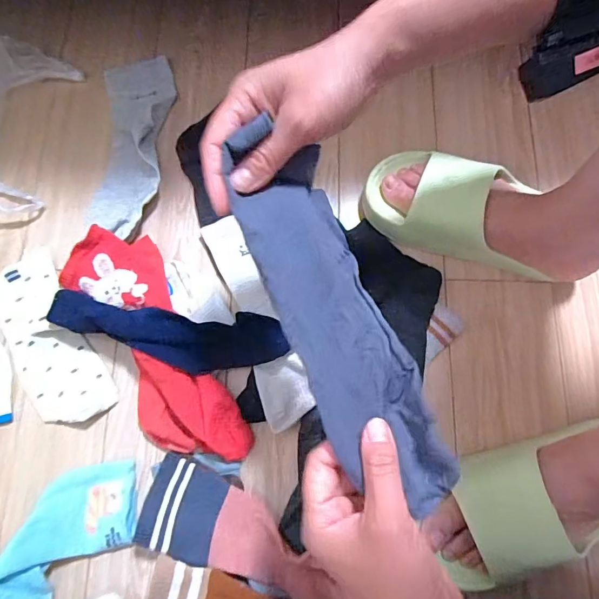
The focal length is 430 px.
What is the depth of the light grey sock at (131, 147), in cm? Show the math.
Edges: (143, 60), (121, 239)
Physical size ≈ 22.0 cm
Size in pixels = sqrt((143 - 121)^2 + (239 - 60)^2) = 180 px
Distance from the camera = focal length * physical size / size in pixels = 430 * 22.0 / 180 = 52.6 cm
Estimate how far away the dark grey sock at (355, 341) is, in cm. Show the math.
Edges: (248, 123), (424, 517)
Physical size ≈ 29.2 cm
Size in pixels = sqrt((424 - 248)^2 + (517 - 123)^2) = 432 px
Distance from the camera = focal length * physical size / size in pixels = 430 * 29.2 / 432 = 29.1 cm
